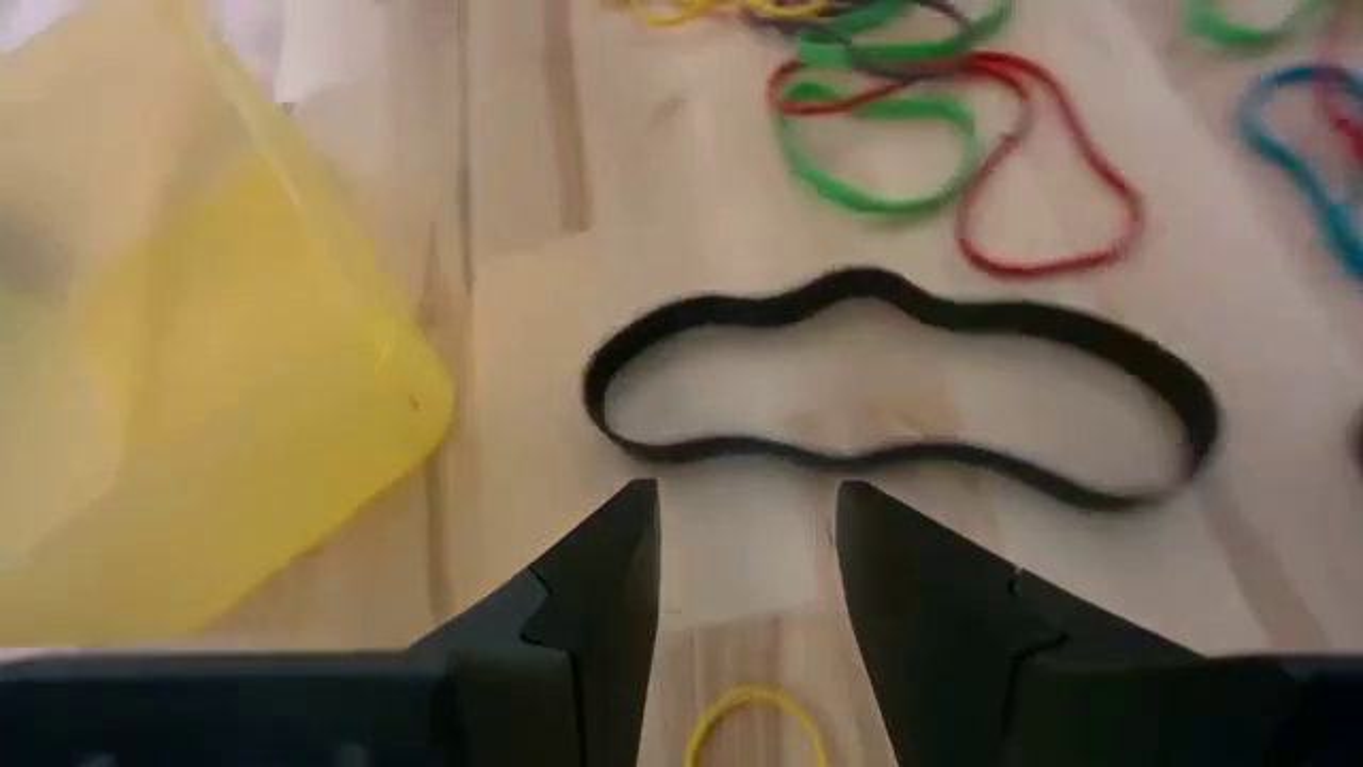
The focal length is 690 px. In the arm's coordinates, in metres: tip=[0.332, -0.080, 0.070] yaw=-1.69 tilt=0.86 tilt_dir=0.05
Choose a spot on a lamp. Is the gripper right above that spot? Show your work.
Lamp: pixel (192, 405)
Spot straight below the gripper: (784, 597)
Offset right in the picture: about -0.189 m
Offset up in the picture: about 0.068 m
Picture right, in the arm's axes = (cos(yaw), sin(yaw)) = (cos(-1.69), sin(-1.69)) = (-0.119, -0.993)
Picture up, in the arm's axes = (-sin(yaw), cos(yaw)) = (0.993, -0.119)
Move = offset right * picture right + offset up * picture up = -0.189 * (-0.119, -0.993) + 0.068 * (0.993, -0.119) = (0.090, 0.180) m
New position = tip + move = (0.332, -0.080) + (0.090, 0.180) = (0.422, 0.100) m
Length of the move = sqrt(0.090^2 + 0.180^2) = 0.201 m
Lined up (within 0.02 m)? 0.201 >= 0.02, so no
